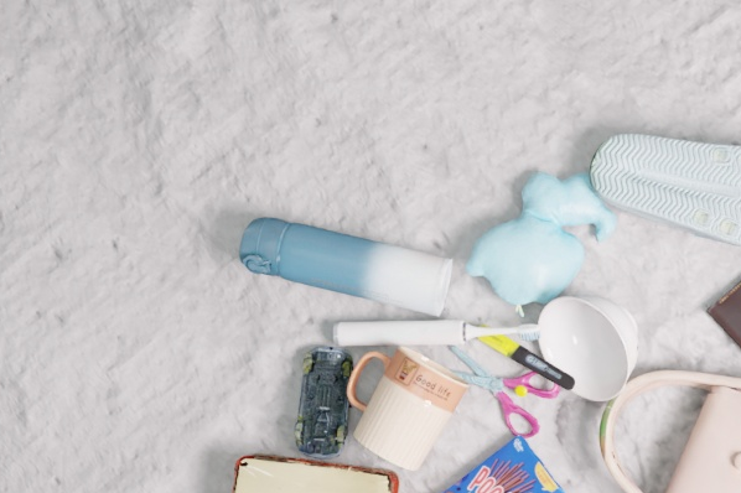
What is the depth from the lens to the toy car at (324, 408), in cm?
121.3
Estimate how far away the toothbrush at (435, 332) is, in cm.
120.0
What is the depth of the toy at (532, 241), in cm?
119.9
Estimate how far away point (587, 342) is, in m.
1.148
